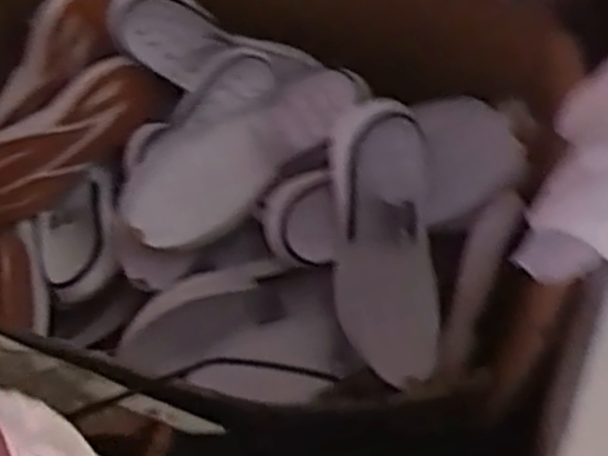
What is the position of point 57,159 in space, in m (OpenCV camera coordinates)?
(-0.300, -0.083, 1.043)

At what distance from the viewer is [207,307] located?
96.5 centimetres

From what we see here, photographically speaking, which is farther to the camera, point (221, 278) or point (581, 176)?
point (221, 278)

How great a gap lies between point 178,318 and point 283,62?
313mm

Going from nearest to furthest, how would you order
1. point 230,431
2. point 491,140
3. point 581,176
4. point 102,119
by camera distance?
point 581,176 → point 230,431 → point 491,140 → point 102,119

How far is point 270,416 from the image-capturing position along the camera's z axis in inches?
26.31

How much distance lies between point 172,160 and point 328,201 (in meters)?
0.18

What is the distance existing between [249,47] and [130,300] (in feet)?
1.09

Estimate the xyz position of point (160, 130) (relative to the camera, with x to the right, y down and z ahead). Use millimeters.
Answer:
(-165, -112, 993)

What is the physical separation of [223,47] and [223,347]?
34.1cm

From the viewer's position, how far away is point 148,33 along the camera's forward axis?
0.99 metres

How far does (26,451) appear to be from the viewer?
11.69 inches

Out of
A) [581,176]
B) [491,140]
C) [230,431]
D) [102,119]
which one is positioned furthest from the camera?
[102,119]

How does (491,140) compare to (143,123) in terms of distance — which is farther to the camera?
(143,123)

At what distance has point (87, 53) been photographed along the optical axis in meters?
1.02

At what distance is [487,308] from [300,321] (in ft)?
0.67

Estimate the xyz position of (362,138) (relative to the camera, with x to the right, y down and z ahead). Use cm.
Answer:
(5.8, -8.9, 86.0)

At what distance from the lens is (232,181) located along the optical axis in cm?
94.4

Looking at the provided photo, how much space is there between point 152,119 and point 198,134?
0.289ft

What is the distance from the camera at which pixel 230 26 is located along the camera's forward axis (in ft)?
3.35

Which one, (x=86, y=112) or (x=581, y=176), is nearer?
(x=581, y=176)

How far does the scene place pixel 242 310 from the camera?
973 millimetres

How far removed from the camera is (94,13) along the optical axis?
1000 millimetres
